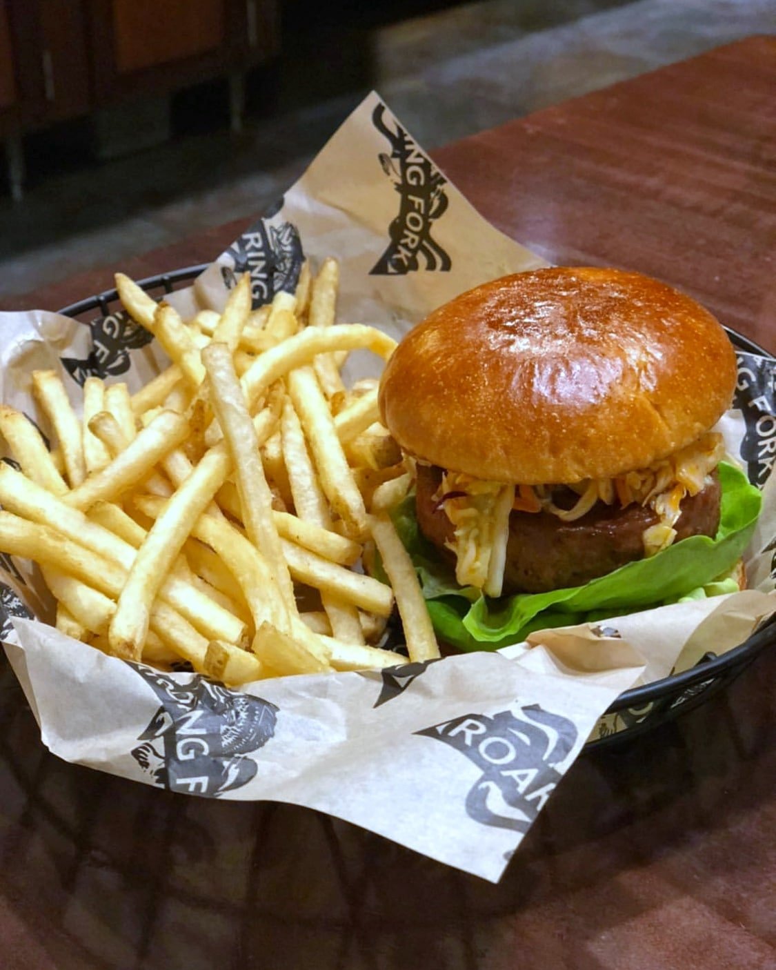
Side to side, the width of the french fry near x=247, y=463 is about 8 millimetres.
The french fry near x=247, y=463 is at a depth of 537 millimetres.
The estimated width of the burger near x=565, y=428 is 107 millimetres.
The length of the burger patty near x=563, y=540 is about 94 millimetres.
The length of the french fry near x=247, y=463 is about 94 millimetres.
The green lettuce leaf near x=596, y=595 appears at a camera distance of 520 millimetres.
